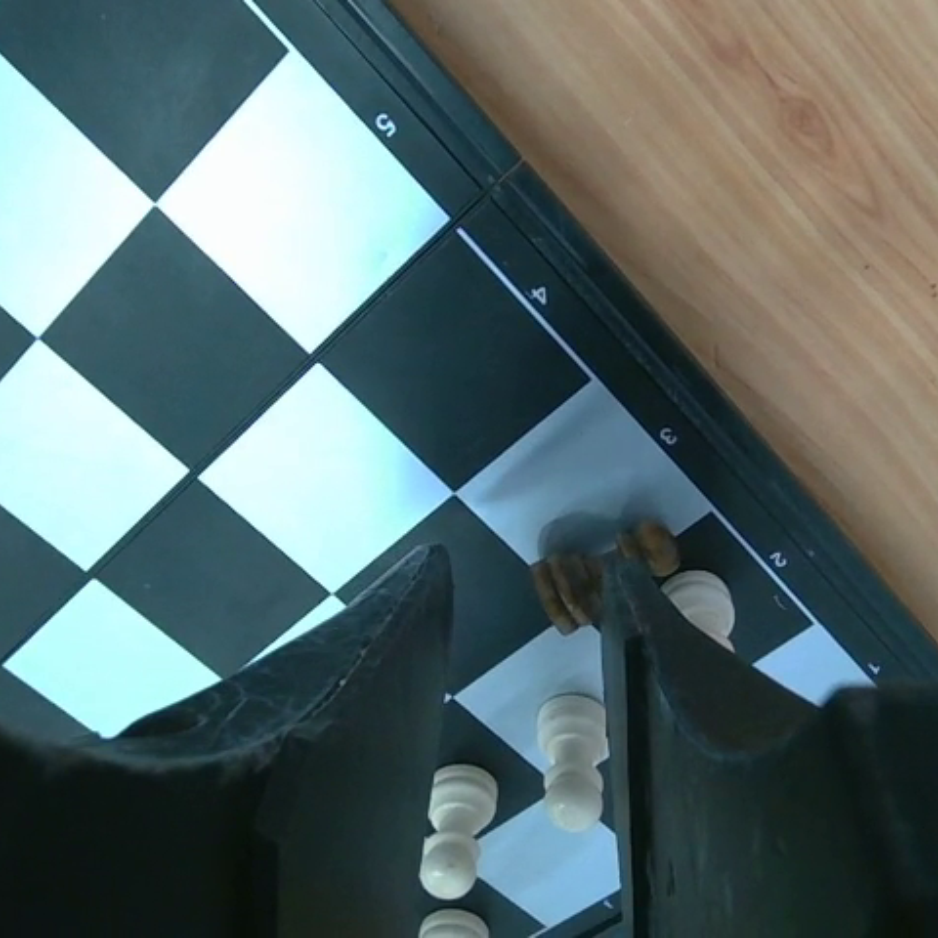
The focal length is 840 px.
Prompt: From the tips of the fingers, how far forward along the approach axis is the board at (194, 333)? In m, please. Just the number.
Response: 0.033

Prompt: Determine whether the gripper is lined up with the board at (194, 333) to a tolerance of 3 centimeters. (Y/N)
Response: N

